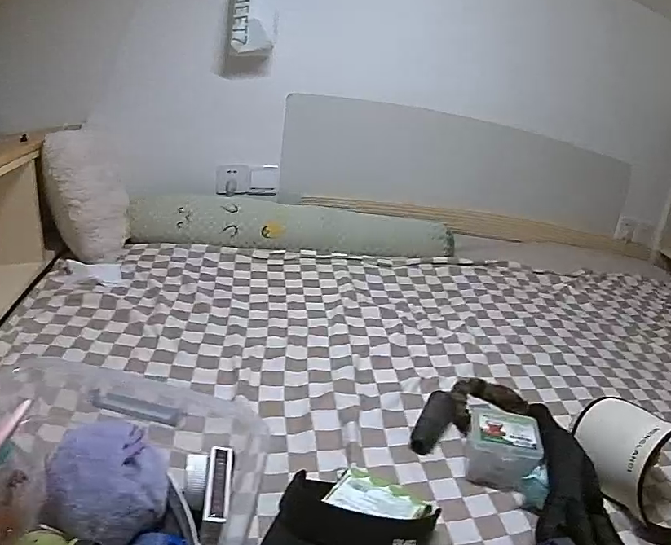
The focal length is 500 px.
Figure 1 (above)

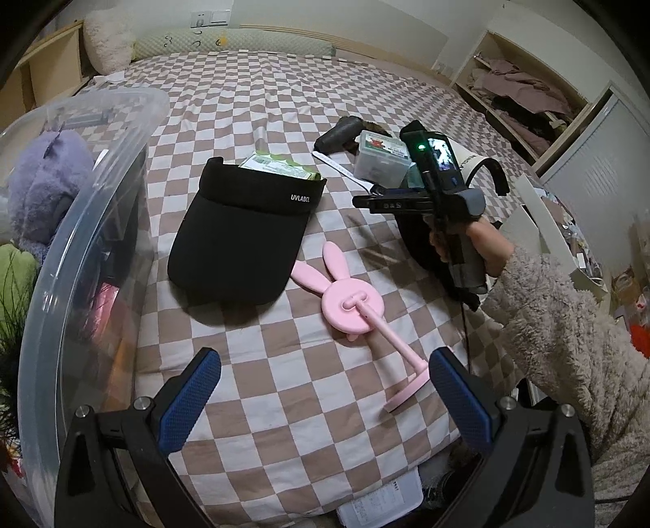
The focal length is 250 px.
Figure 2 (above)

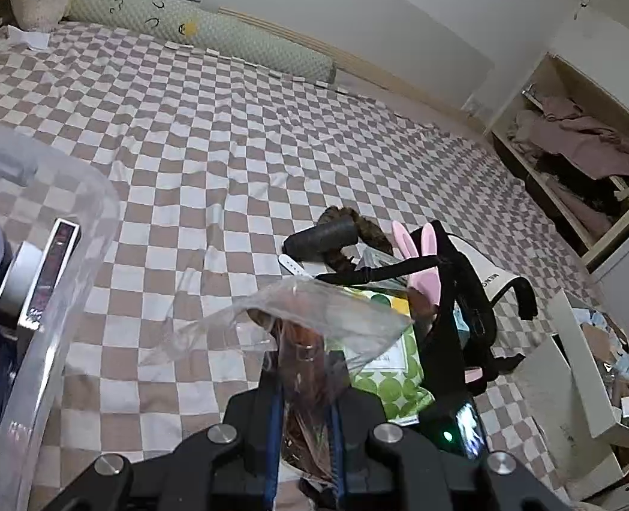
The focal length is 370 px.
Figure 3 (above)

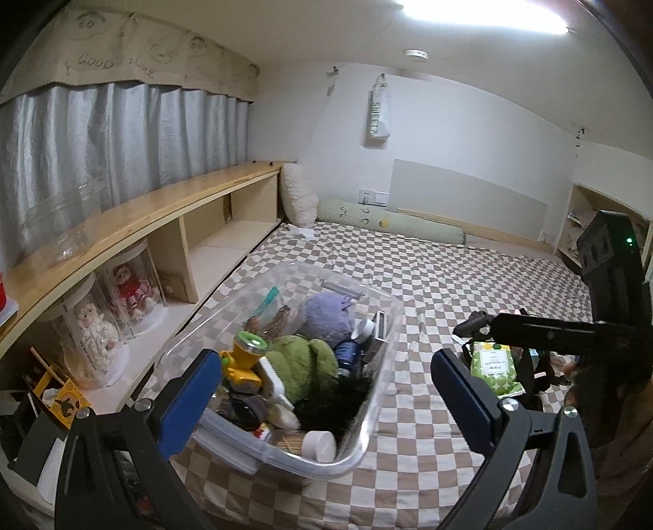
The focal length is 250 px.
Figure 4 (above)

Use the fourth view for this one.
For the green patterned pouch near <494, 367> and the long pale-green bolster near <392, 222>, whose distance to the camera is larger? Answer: That would be the long pale-green bolster.
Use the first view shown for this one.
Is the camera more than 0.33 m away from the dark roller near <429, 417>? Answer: Yes
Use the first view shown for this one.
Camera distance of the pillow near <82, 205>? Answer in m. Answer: Close to 1.03 m.
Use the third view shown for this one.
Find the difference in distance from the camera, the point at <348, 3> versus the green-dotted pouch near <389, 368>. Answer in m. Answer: Looks like 0.69 m.
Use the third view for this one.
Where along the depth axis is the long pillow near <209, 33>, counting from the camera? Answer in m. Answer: 0.92 m or so.
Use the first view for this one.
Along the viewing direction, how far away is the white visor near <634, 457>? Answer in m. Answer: I'd estimate 0.56 m.
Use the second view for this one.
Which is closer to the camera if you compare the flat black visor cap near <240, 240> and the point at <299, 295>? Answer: It looks like the flat black visor cap near <240, 240> is nearer.
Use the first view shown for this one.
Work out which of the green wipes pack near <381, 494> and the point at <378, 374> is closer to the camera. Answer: The green wipes pack near <381, 494> is the nearer one.
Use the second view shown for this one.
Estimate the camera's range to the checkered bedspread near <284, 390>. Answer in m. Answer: 0.24 m from the camera.
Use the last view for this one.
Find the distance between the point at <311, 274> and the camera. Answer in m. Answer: Depth: 0.54 m.
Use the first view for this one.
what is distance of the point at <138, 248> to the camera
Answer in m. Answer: It's 1.21 m away.
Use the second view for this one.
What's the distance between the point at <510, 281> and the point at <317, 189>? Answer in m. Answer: They're about 0.27 m apart.
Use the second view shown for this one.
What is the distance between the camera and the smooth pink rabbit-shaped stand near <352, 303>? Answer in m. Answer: Around 0.28 m.
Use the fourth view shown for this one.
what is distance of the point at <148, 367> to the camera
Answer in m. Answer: About 0.43 m from the camera.
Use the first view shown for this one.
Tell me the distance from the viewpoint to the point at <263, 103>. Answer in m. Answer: Roughly 1.33 m from the viewpoint.
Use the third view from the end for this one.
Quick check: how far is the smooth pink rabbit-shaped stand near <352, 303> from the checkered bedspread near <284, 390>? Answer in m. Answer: Around 0.12 m, point to point.
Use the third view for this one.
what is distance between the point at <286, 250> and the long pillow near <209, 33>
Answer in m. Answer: Just about 0.81 m.
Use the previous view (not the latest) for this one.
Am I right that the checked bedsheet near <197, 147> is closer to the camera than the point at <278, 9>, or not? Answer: Yes
